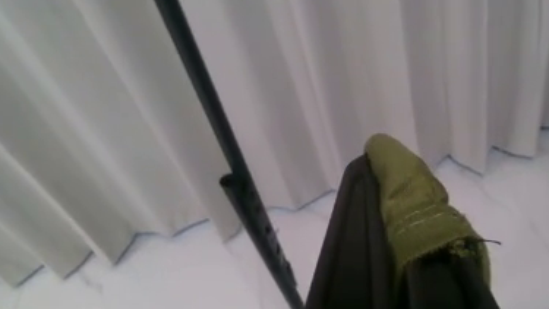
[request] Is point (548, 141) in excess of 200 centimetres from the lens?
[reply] nope
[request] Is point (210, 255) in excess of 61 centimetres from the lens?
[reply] yep
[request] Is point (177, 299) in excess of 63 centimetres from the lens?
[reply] yep
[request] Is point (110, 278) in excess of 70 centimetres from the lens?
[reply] yep
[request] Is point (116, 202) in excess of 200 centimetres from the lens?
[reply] nope
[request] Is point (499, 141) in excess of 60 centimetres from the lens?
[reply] yep
